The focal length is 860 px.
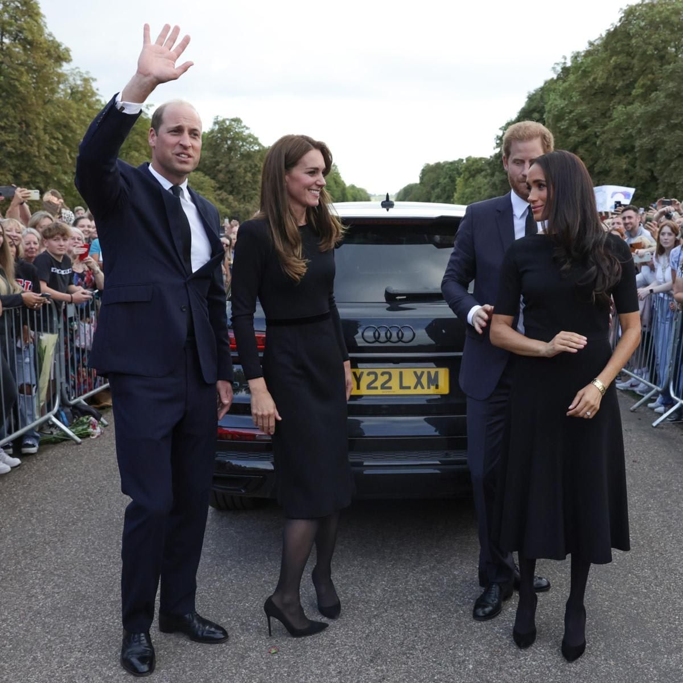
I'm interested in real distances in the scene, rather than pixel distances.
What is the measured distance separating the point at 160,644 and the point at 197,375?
1160mm

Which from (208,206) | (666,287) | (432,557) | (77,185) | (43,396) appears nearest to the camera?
(77,185)

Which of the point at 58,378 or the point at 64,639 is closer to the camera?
the point at 64,639

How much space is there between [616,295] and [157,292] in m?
1.80

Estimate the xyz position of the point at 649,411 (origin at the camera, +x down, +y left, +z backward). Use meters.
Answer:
(0.71, -3.12, -8.73)

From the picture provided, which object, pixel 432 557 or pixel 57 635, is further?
pixel 432 557

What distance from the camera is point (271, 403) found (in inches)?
140

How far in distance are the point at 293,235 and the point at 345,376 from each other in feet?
2.28

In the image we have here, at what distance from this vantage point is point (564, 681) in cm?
325

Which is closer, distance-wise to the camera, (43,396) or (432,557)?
(432,557)

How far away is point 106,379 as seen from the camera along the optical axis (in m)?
9.22

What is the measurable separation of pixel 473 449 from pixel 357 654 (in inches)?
42.4

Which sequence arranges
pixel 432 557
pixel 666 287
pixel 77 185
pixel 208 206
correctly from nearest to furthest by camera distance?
pixel 77 185 < pixel 208 206 < pixel 432 557 < pixel 666 287

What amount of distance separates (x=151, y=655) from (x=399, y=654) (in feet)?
3.24

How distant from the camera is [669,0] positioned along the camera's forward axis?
46.2m

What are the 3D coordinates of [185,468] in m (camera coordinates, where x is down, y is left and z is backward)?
(0.53, 0.65, -3.57)

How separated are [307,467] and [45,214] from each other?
21.2 ft

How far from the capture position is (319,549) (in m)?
3.82

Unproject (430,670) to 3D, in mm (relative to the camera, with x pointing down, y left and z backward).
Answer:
(1275, -345, -3342)

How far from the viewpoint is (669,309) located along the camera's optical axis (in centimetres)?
871

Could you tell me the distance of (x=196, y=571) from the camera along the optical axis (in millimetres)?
3705

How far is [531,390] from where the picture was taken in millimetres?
3469

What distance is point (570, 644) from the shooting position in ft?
11.2
